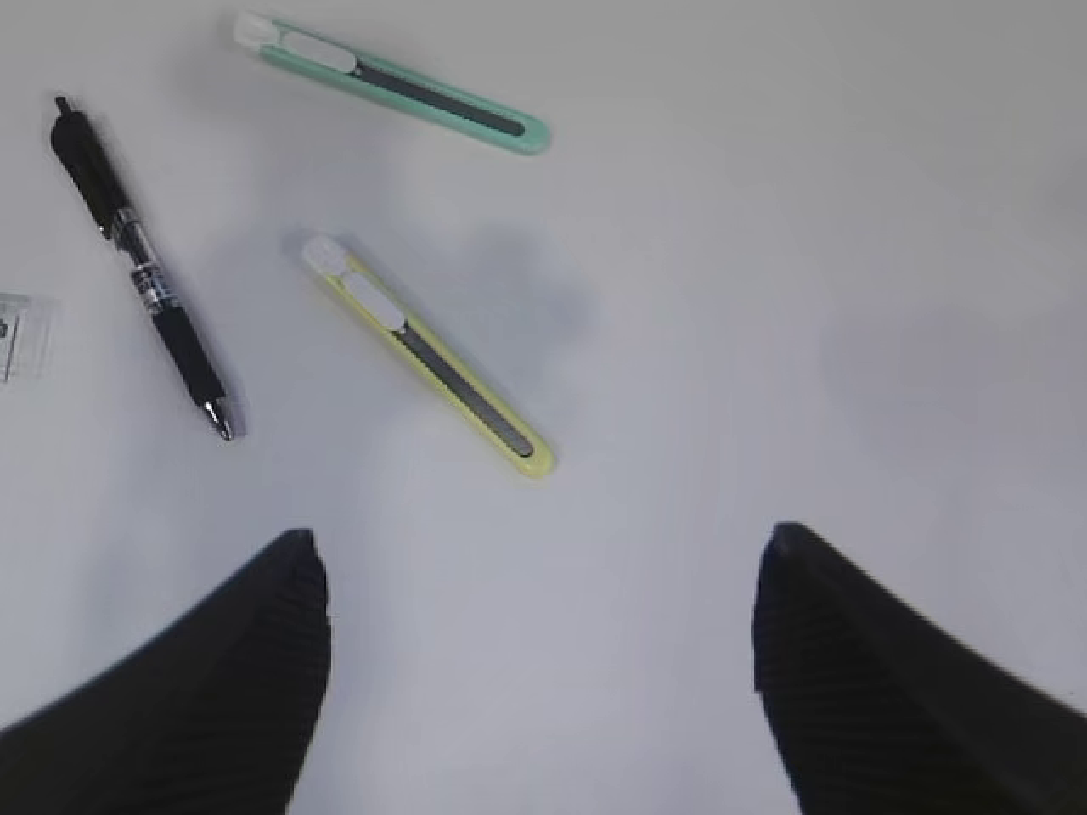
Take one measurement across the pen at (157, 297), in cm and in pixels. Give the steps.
Actual size: about 13.9 cm
Edge pixels: (60, 114), (232, 437)
Apparent size = sqrt((232 - 60)^2 + (437 - 114)^2) = 366 px
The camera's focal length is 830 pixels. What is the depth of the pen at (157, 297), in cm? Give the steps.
Distance from the camera = focal length * actual size / apparent size = 830 * 13.9 / 366 = 31.5 cm
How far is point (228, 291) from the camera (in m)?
0.33
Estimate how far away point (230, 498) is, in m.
0.32
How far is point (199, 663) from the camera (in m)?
0.08
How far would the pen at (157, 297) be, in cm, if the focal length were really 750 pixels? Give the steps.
Distance from the camera = focal length * actual size / apparent size = 750 * 13.9 / 366 = 28.5 cm
